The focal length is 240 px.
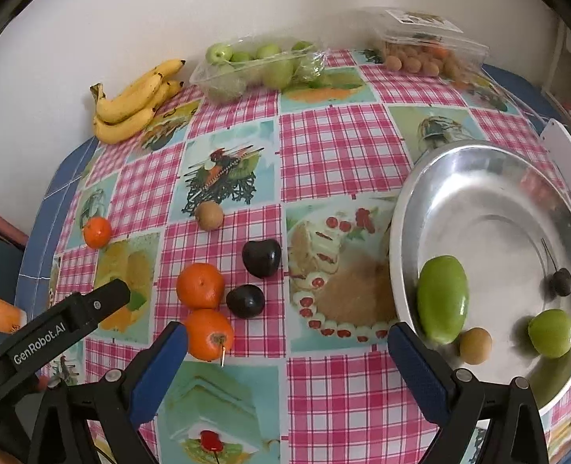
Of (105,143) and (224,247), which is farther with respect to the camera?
(105,143)

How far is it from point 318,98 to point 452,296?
250 mm

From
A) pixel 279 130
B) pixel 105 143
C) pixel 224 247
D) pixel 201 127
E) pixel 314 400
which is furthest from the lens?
pixel 105 143

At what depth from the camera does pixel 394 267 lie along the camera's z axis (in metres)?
0.130

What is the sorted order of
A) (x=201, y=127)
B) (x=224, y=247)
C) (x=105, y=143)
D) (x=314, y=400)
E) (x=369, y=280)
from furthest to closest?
(x=105, y=143), (x=201, y=127), (x=224, y=247), (x=369, y=280), (x=314, y=400)

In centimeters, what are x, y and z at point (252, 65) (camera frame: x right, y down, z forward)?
(-3.9, -20.0, 23.8)

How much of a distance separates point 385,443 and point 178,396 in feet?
0.529

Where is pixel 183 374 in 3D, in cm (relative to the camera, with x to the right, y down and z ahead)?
(-8.2, 11.1, 15.5)

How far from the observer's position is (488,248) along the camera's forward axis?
0.481 feet

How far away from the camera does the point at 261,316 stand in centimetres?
16.6

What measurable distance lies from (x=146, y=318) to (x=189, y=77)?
41.5cm

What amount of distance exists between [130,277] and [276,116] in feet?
0.776

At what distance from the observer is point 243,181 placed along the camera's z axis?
8.88 inches

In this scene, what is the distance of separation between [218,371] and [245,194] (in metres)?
0.152

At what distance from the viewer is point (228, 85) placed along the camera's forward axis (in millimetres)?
263

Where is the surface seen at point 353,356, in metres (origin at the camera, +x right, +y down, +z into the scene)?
(0.045, 0.081, 0.140)

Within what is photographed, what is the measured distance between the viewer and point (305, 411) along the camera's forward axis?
128mm

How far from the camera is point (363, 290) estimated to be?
158mm

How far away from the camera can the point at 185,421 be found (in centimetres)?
13.6

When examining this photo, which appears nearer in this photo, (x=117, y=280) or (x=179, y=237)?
(x=117, y=280)

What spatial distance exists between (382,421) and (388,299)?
0.086m

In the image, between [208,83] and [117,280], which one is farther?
[208,83]

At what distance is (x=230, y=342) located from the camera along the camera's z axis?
0.147m
